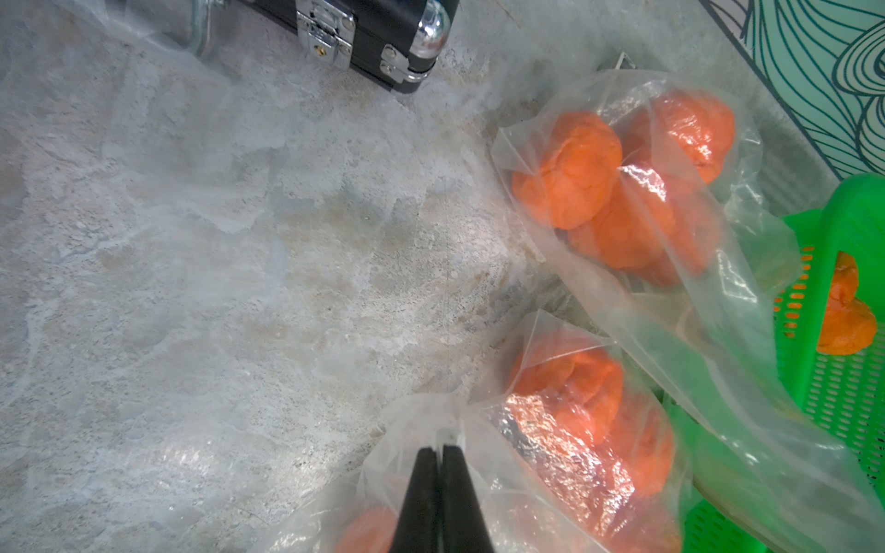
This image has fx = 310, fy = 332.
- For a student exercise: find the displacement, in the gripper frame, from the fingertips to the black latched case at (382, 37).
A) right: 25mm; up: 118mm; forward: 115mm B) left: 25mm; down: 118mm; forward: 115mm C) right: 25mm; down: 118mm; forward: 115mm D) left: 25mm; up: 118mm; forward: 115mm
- D) left: 25mm; up: 118mm; forward: 115mm
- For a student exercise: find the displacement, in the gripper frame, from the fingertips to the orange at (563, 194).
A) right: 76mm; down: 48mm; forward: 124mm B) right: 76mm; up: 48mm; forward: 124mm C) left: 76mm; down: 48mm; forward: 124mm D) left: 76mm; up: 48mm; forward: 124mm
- B) right: 76mm; up: 48mm; forward: 124mm
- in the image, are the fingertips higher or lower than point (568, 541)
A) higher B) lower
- A) higher
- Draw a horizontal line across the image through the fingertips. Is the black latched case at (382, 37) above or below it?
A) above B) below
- A) above
